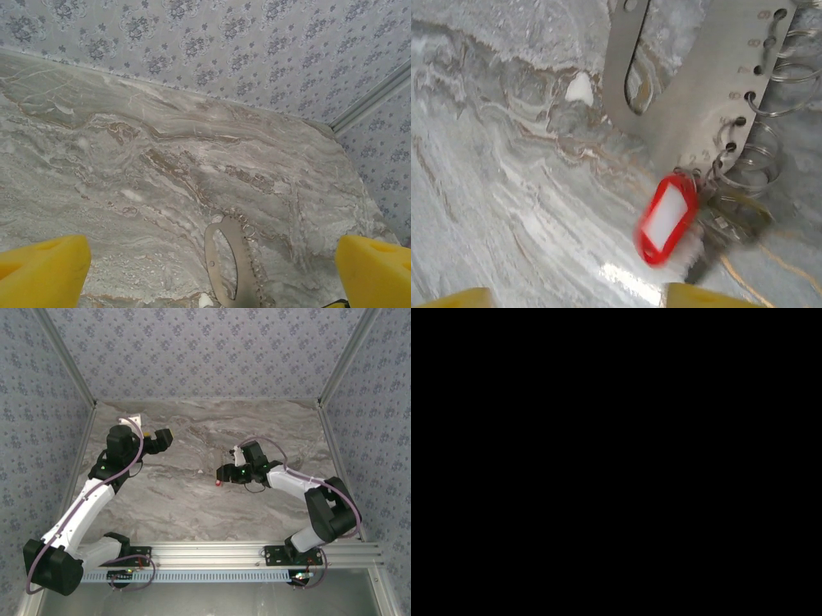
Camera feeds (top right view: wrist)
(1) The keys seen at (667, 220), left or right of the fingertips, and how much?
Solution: It's 39 mm to the right.
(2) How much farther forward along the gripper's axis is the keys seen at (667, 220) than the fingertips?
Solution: 46 mm ahead.
